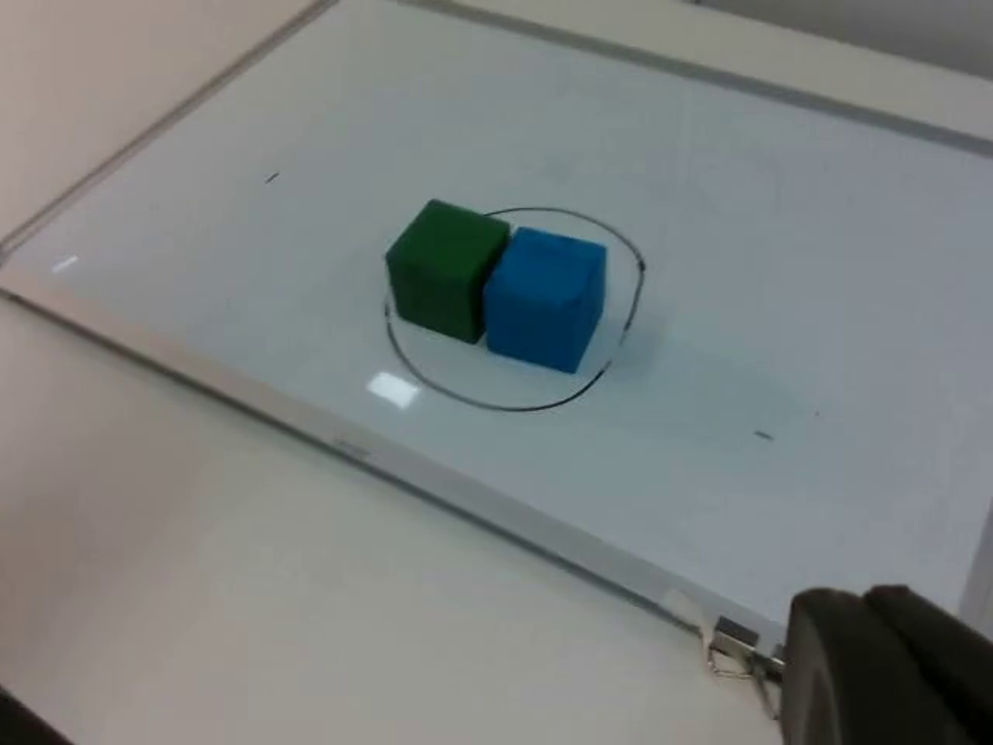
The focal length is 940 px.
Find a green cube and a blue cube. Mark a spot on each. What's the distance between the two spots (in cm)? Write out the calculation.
Green cube: pixel (442, 259), depth ~ 48.7 cm
Blue cube: pixel (546, 287), depth ~ 46.5 cm
Gap in the image plane ~ 5.5 cm
Depth gap = 48.7 - 46.5 = 2.2 cm
Straight-line distance = sqrt(gap in the image plane**2 + depth gap**2) = sqrt(5.5**2 + 2.2**2) = 5.9 cm
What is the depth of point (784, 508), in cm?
43.8
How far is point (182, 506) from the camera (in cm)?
46.5
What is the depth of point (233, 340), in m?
0.533
